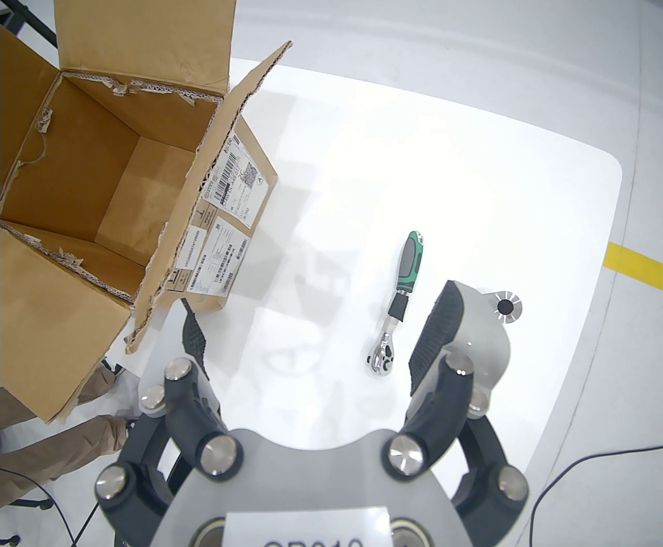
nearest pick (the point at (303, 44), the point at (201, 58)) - the point at (201, 58)
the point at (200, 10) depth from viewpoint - 9 in
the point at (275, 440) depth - 14 in
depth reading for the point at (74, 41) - 10 in
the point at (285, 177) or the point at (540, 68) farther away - the point at (540, 68)
